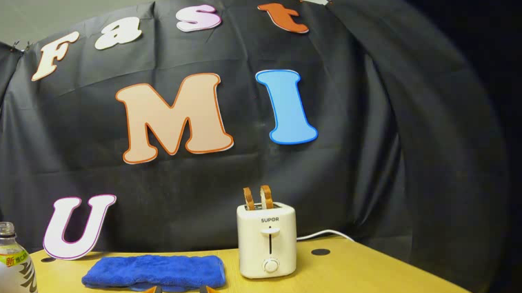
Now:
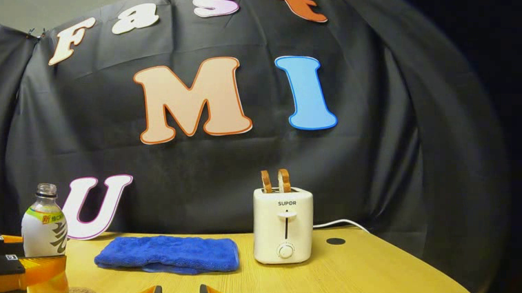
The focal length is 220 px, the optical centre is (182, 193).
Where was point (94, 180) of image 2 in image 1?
[77, 200]
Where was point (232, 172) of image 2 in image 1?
[215, 189]
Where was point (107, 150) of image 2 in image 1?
[90, 170]
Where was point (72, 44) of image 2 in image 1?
[55, 59]
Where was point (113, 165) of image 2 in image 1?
[96, 185]
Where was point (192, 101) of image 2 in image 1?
[174, 120]
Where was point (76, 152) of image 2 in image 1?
[59, 171]
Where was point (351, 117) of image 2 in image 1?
[331, 129]
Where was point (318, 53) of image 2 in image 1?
[298, 65]
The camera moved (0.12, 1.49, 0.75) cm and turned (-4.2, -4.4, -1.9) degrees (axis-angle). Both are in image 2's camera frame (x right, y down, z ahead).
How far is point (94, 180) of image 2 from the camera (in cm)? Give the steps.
In image 1: (77, 200)
Lens distortion: too large to triangulate
Depth ~ 84.9 cm
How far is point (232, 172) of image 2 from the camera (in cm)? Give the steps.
In image 1: (215, 189)
Lens distortion: small
Without the rotation = (215, 189) rotated by (4.2, 4.4, 1.9) degrees = (233, 174)
Disparity in y = 174 - 172 = 2 px, too small to triangulate
Depth ~ 70.8 cm
